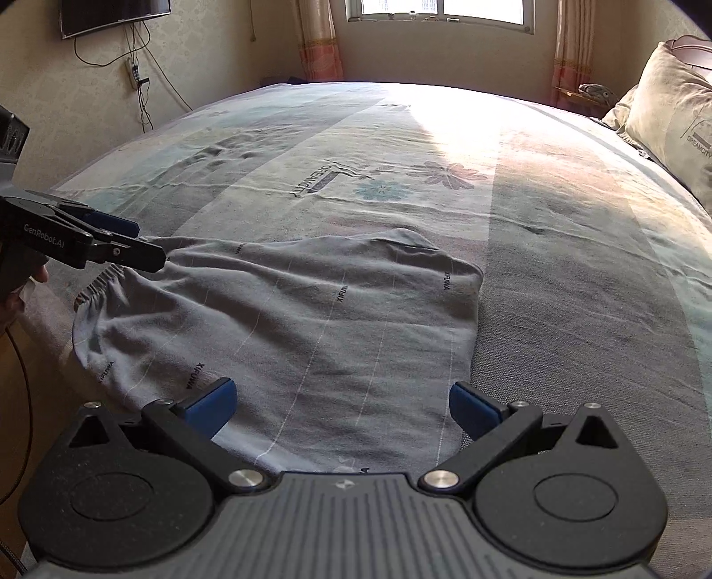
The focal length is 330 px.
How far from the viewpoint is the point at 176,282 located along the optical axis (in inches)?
9.91

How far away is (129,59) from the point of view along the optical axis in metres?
1.152

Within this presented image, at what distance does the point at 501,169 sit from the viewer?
1.439 feet

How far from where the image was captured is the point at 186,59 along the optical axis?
151.0 cm

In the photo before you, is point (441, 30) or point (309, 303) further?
point (441, 30)

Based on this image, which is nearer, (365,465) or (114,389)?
(365,465)

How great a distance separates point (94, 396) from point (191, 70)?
2257 mm

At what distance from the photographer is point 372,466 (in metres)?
0.156

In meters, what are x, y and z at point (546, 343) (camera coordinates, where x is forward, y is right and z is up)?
(0.208, 0.147, -0.027)

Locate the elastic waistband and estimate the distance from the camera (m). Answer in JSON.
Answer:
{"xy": [96, 285], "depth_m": 0.243}

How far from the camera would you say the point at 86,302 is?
0.232 metres

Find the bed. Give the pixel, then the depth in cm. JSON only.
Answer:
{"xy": [579, 276], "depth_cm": 25.6}

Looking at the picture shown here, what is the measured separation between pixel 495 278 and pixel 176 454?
10.45 inches

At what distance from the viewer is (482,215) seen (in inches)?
13.48

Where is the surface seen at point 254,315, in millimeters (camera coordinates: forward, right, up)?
(228, -63, -6)

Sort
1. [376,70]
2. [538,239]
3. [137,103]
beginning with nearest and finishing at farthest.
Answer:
1. [538,239]
2. [137,103]
3. [376,70]

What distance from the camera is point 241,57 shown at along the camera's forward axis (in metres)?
1.926

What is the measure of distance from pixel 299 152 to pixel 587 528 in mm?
583

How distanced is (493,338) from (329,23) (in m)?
2.704
